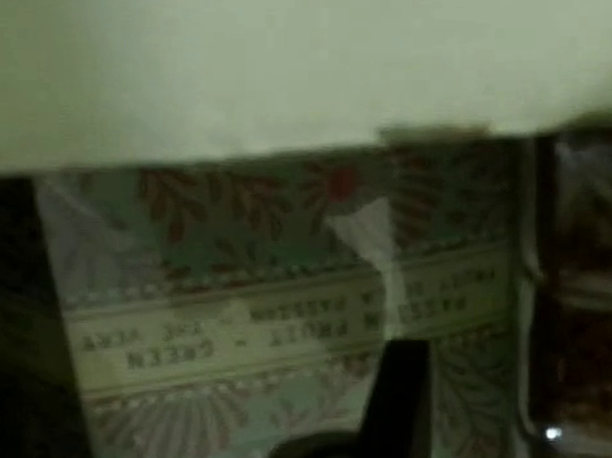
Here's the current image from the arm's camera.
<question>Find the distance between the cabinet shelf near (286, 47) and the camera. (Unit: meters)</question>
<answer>0.084 m</answer>
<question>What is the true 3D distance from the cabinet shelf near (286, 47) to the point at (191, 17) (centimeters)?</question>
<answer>0.8 cm</answer>
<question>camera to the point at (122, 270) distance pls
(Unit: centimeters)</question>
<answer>15.0 cm</answer>
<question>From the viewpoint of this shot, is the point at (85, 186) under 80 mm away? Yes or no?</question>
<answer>no</answer>
